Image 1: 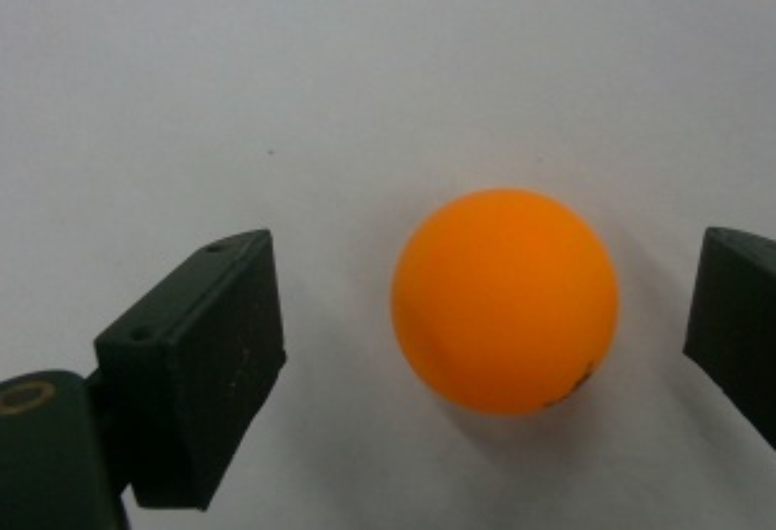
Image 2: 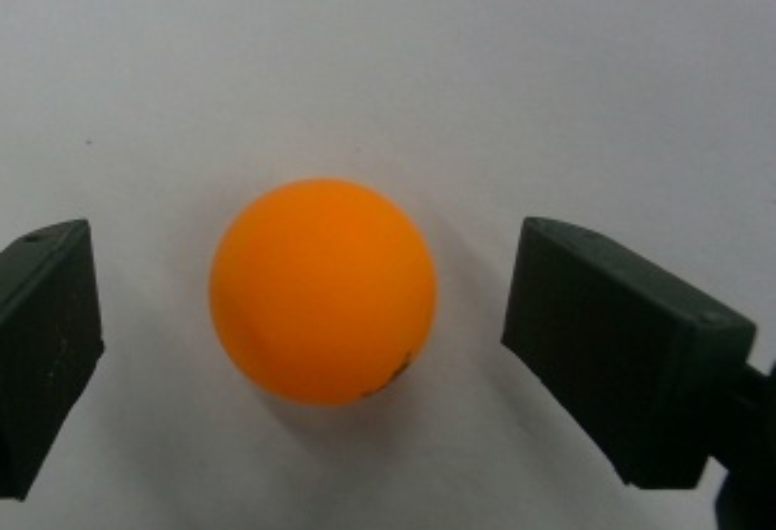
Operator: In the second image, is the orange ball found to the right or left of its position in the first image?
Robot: Left.
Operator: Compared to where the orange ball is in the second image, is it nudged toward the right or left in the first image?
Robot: Right.
